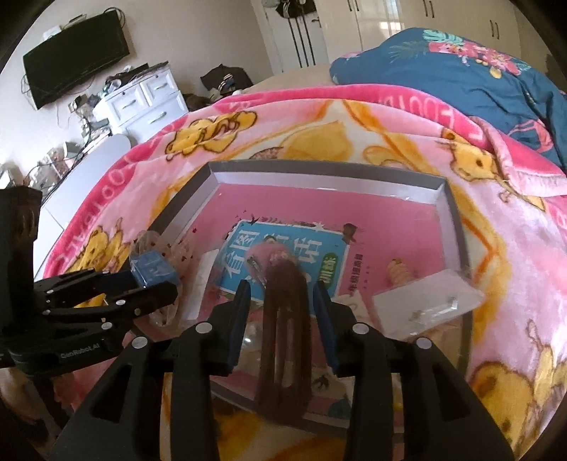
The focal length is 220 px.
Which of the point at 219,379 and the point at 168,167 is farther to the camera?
the point at 168,167

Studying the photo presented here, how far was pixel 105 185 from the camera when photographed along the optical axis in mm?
372

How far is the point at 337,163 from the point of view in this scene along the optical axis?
0.224 metres

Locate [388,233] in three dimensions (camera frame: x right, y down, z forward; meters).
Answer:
(0.102, 0.000, 0.192)

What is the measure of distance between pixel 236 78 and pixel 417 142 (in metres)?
2.058

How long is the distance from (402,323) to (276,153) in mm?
302

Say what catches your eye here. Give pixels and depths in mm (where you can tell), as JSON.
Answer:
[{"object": "black television", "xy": [74, 57]}, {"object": "white dresser", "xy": [145, 102], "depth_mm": 984}, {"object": "brown hair clip", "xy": [283, 318], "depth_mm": 103}, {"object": "clear plastic case", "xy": [425, 301]}]

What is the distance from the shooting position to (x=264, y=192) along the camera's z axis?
27.0 centimetres

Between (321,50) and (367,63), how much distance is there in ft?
8.944

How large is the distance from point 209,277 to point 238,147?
283mm

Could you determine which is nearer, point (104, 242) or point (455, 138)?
point (455, 138)

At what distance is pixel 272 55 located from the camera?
8.007 feet

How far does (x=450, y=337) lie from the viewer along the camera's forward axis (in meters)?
0.103

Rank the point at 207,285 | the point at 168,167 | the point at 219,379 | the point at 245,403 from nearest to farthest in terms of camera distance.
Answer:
the point at 245,403 → the point at 219,379 → the point at 207,285 → the point at 168,167

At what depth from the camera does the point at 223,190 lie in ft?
0.963

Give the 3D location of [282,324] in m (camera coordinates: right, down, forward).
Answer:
(0.000, 0.045, 0.101)

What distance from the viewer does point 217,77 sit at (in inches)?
64.70

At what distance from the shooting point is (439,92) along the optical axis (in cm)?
25.6
